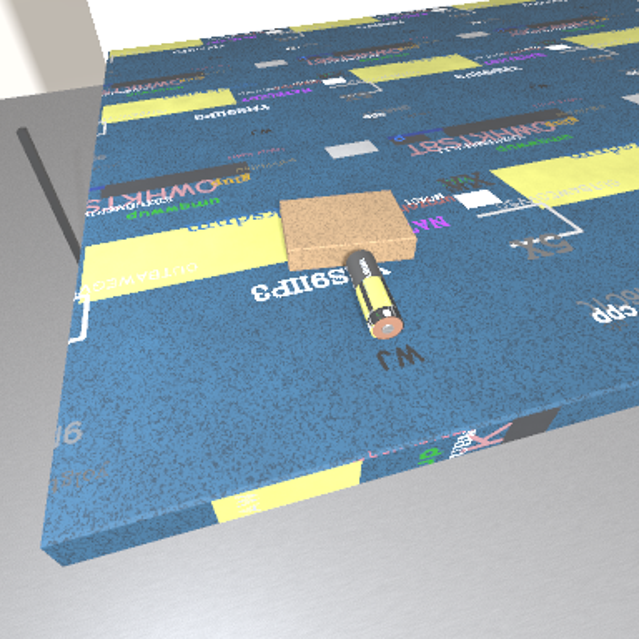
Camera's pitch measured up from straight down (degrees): 46
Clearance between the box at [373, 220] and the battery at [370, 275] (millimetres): 9
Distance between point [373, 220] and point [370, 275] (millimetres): 71
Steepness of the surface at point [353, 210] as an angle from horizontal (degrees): 0
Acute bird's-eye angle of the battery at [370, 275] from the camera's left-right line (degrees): 80
